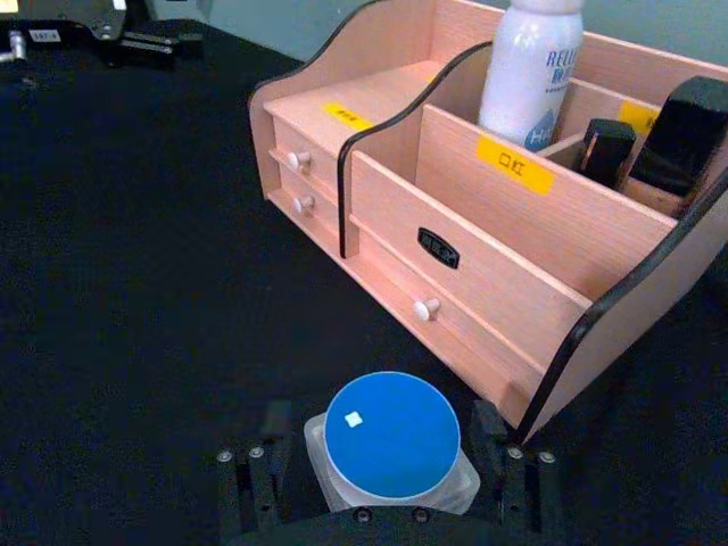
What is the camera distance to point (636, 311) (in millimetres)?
208

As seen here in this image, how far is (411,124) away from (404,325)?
12.8 centimetres

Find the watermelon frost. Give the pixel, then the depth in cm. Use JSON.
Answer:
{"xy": [393, 437], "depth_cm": 17.1}

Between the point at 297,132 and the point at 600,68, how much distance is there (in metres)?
0.21

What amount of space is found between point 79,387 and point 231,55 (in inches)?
22.44

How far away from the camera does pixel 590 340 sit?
7.07 inches

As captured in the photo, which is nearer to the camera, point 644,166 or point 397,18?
point 644,166

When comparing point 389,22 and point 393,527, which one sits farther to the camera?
point 389,22

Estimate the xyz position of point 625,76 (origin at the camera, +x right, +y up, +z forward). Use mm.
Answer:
(168, 125, 282)

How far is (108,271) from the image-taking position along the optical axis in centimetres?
32.2

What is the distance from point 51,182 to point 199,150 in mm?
135

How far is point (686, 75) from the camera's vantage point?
0.26m

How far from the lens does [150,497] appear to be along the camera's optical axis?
0.688 ft

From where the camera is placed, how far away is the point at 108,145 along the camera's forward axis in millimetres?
460

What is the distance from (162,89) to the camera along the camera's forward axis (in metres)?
0.57

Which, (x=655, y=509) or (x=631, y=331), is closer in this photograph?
(x=655, y=509)

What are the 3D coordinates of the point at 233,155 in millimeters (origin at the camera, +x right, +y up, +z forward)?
(-127, 118, 445)

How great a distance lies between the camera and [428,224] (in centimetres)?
23.4

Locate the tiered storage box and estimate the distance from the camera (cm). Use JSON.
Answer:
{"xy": [488, 269], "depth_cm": 21.0}
